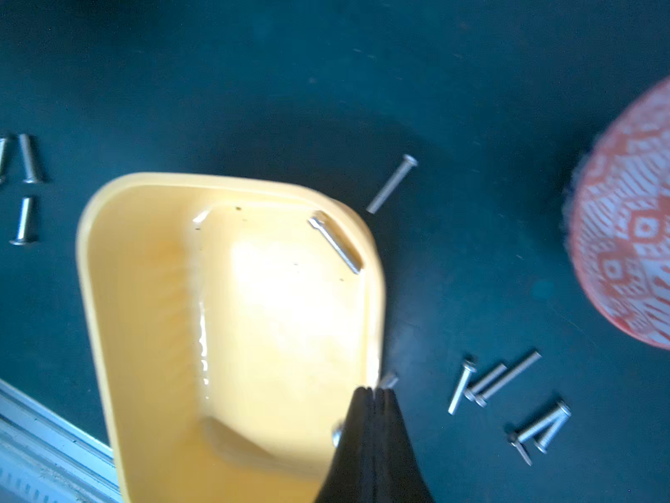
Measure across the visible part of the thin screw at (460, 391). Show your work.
True span ~ 3.9 cm
Opposite edges: (455, 410), (471, 361)
Span in pixels = sqrt((471 - 455)**2 + (410 - 361)**2) = 52 px
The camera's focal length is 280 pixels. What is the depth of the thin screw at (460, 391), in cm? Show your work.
Distance = focal length * true span / span in pixels = 280 * 3.9 / 52 = 21.0 cm
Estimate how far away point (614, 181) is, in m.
0.149
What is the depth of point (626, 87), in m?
0.159
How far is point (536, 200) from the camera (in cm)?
17.8
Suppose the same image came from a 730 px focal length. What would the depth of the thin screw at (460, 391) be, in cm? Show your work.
Distance = focal length * true span / span in pixels = 730 * 3.9 / 52 = 54.8 cm
